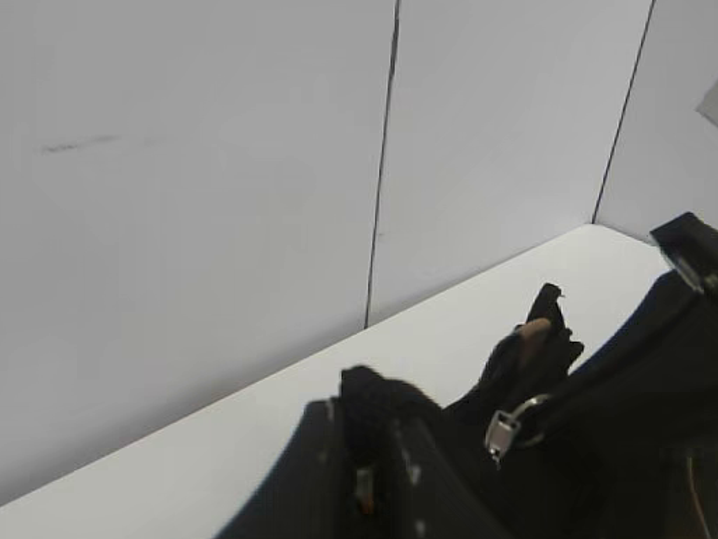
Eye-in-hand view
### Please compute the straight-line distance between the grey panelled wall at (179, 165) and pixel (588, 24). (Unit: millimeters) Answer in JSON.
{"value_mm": 501}

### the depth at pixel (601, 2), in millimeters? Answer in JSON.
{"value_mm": 744}

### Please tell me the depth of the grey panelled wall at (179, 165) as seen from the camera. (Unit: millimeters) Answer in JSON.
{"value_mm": 463}

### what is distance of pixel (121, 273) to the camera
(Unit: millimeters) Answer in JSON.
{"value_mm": 466}

